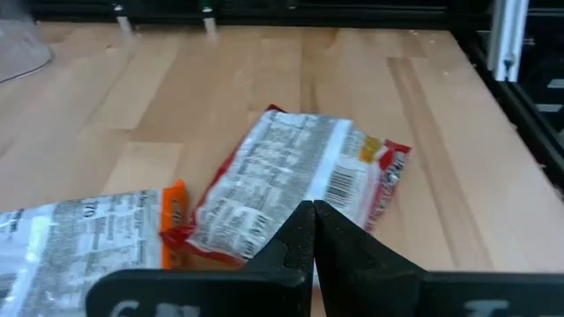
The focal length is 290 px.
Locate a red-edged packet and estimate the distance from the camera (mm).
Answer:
(300, 188), 172 mm

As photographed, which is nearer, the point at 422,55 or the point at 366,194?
the point at 366,194

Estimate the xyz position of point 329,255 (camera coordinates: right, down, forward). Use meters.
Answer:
(0.012, 0.026, 0.078)

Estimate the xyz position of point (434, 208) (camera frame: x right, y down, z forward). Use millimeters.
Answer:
(106, 33, 200)

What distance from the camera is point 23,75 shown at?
0.299 meters

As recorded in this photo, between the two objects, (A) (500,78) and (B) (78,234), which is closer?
(B) (78,234)

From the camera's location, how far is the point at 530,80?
15.61 inches

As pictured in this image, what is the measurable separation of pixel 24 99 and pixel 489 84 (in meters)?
0.472

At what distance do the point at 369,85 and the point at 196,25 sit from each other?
239 millimetres

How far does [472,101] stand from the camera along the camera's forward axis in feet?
0.904

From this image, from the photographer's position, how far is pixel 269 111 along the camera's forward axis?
218mm

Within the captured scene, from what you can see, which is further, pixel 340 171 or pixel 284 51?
pixel 284 51

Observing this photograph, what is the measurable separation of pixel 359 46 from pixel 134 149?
0.885ft

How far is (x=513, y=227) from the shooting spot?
0.625 ft

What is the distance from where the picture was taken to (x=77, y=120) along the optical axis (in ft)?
0.846

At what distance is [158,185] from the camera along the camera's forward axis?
212 millimetres

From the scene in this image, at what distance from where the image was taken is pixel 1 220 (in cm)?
14.2

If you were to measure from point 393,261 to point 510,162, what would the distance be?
23.0 cm

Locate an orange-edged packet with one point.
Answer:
[84,238]
